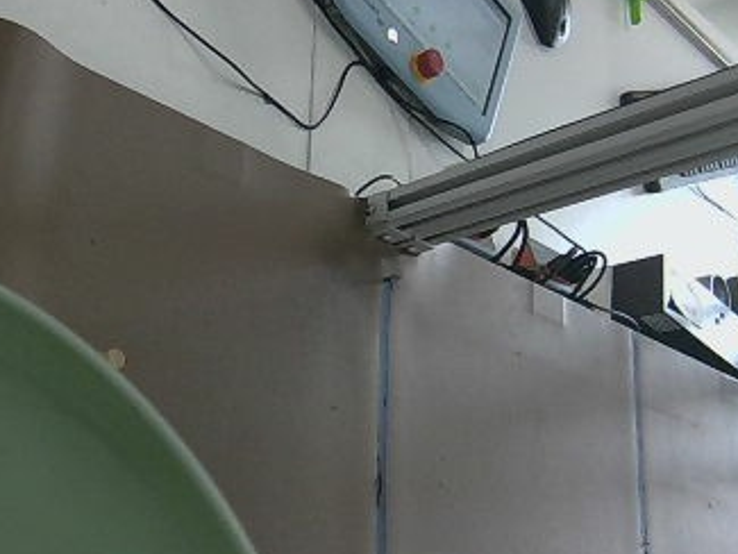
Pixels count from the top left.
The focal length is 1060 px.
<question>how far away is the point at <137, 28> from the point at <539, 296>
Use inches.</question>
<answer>17.8in</answer>
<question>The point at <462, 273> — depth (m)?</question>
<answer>0.945m</answer>
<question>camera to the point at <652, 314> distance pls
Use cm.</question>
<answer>131.8cm</answer>
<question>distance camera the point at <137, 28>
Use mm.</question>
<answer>858mm</answer>
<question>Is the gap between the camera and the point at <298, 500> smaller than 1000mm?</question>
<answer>yes</answer>
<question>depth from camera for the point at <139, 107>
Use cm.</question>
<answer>70.0cm</answer>
